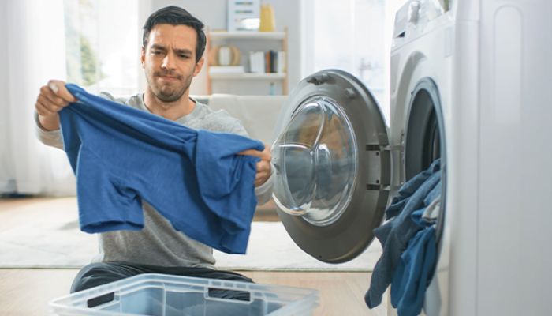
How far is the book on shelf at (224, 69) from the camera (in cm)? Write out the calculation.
Edges: (209, 69), (244, 69)
True size ≈ 30.2 cm
Size in pixels = 244 - 209 = 35 px
Focal length ≈ 670 px
Depth = focal length · true size / size in pixels = 670 · 30.2 / 35 = 578.1 cm
